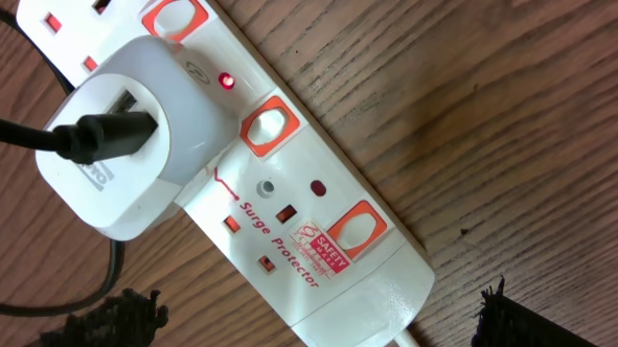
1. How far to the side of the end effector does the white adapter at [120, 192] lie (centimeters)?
Left by 6.5 centimeters.
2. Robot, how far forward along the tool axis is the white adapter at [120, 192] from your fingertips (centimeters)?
About 2.7 centimeters.
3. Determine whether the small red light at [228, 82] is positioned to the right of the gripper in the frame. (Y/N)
N.
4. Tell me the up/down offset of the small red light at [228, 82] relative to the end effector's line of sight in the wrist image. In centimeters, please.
Up by 5.4 centimeters.
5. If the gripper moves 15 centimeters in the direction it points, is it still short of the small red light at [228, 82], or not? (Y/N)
N.
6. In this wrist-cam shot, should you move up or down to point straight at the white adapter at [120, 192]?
Up.
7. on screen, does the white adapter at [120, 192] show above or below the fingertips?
Above.
